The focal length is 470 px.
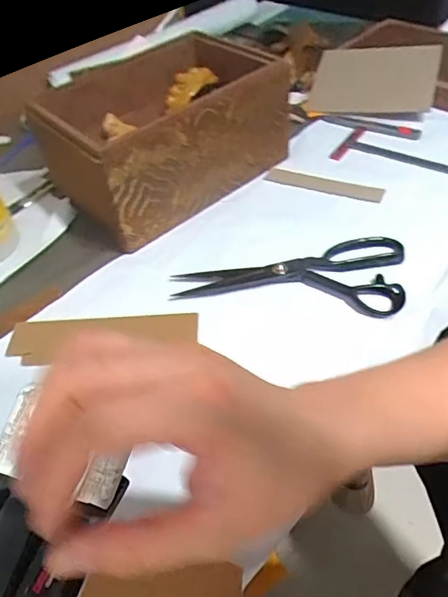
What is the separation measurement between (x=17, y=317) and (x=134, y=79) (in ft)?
1.149

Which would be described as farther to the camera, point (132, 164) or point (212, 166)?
point (212, 166)

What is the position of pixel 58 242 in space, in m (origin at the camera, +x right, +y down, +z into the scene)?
(-0.208, -0.071, 0.592)

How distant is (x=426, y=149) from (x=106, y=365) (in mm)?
612

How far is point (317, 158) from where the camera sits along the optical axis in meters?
0.651

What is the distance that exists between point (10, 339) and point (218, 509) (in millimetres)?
372

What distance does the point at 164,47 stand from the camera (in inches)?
23.60

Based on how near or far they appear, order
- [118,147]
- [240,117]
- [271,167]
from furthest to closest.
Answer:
[271,167] → [240,117] → [118,147]

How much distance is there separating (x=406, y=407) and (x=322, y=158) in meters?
0.478

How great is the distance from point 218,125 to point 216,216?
0.112 meters

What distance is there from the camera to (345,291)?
47.2cm

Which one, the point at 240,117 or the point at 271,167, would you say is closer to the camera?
the point at 240,117

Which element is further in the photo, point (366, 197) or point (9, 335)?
point (366, 197)

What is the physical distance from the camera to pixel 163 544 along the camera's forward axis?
173 millimetres

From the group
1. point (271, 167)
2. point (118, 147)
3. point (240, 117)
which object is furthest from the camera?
point (271, 167)

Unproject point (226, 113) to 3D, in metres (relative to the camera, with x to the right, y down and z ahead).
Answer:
(0.003, -0.212, 0.539)

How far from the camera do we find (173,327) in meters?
0.478

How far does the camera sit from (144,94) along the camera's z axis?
657 millimetres

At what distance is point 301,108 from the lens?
0.731 m

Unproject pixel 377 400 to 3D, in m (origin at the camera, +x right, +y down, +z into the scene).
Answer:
(0.079, 0.052, 0.241)

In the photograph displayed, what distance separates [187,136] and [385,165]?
28.7 centimetres

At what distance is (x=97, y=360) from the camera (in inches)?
7.04

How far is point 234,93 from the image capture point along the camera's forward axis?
0.520 meters
